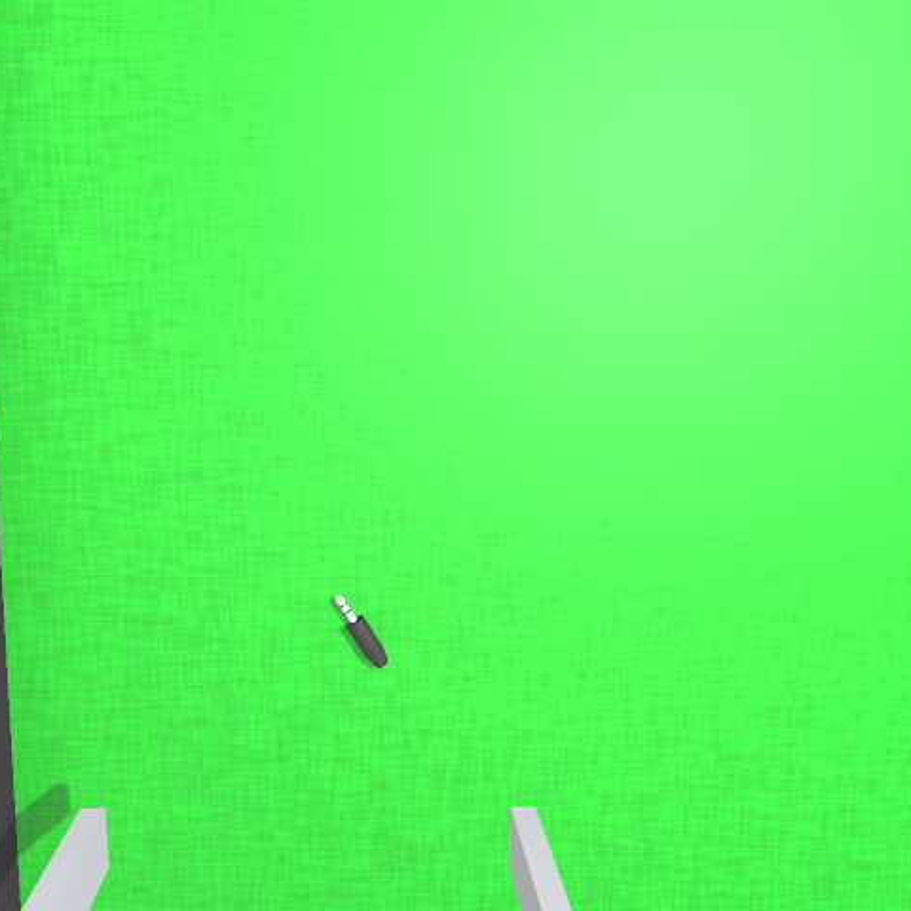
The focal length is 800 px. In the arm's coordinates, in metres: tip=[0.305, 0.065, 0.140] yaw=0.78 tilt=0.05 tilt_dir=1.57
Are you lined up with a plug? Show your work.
Plug: at (363, 634)
Where the gripper would land: (327, 528)
Gap right in the picture ~ 0.017 m
Gap up in the picture ~ -0.047 m
Picture right, in the arm's axes = (cos(yaw), sin(yaw)) = (cos(0.78), sin(0.78)) = (0.711, 0.703)
Picture up, in the arm's axes = (-sin(yaw), cos(yaw)) = (-0.703, 0.711)
Move = gap right * picture right + gap up * picture up = 0.017 * (0.711, 0.703) + (-0.047) * (-0.703, 0.711) = (0.045, -0.021) m
New position = tip + move = (0.305, 0.065) + (0.045, -0.021) = (0.350, 0.044) m
Length of the move = sqrt(0.045**2 + (-0.021)**2) = 0.050 m
Lined up (within 0.02 m)? 0.050 >= 0.02, so no
